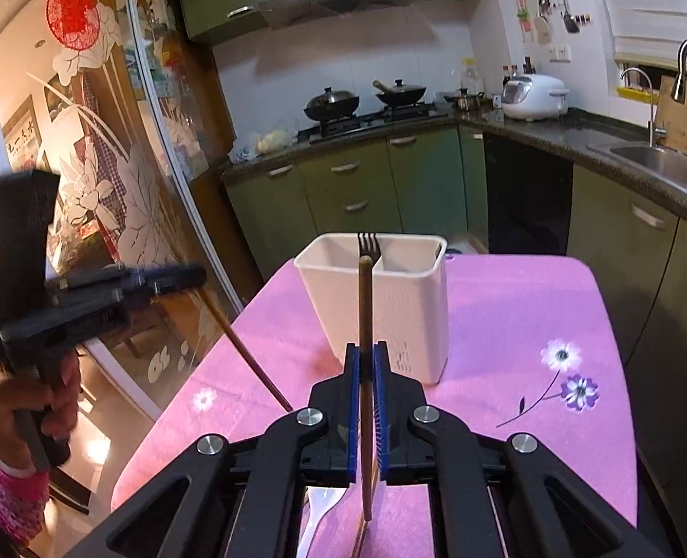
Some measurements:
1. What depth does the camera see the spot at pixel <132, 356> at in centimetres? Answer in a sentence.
Relative to the camera, the spot at pixel <132, 356> sits at a depth of 66.7 cm.
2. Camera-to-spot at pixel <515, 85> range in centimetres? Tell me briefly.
The spot at pixel <515, 85> sits 103.5 cm from the camera.
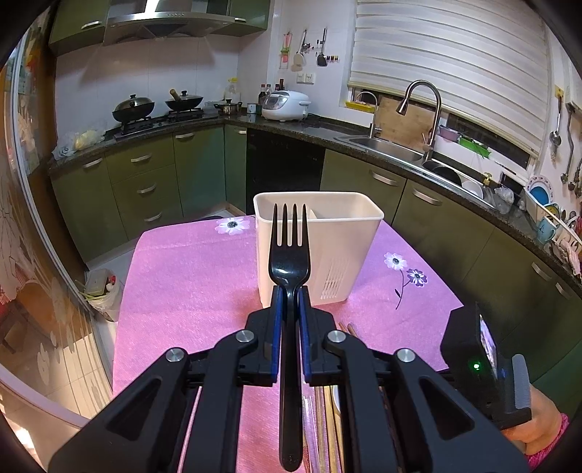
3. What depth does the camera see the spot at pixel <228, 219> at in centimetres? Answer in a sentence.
Relative to the camera, the spot at pixel <228, 219> sits at a depth of 48.7 cm.
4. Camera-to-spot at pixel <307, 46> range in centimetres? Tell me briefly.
The spot at pixel <307, 46> sits 124.7 cm from the camera.
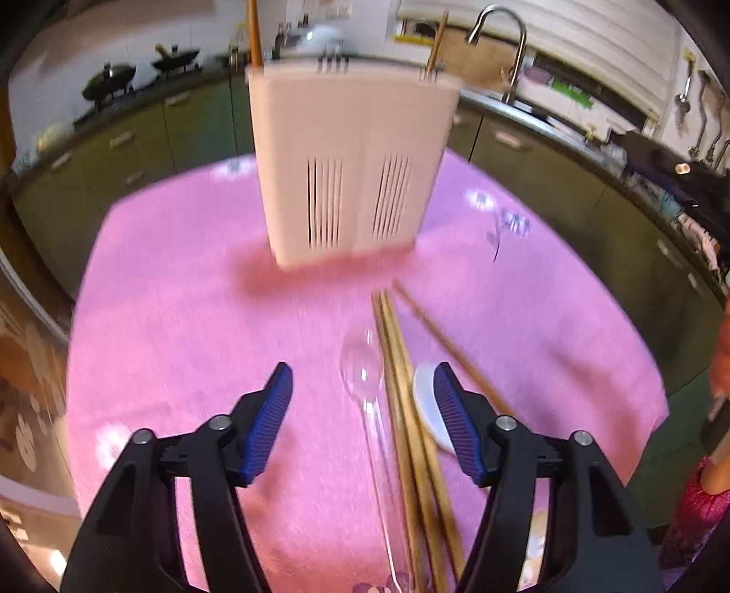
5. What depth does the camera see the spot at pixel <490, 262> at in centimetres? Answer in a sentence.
Relative to the camera, the spot at pixel <490, 262> sits at a depth of 26.6 cm.
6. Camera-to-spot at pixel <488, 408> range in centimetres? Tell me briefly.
The spot at pixel <488, 408> sits 8.3 cm from the camera.
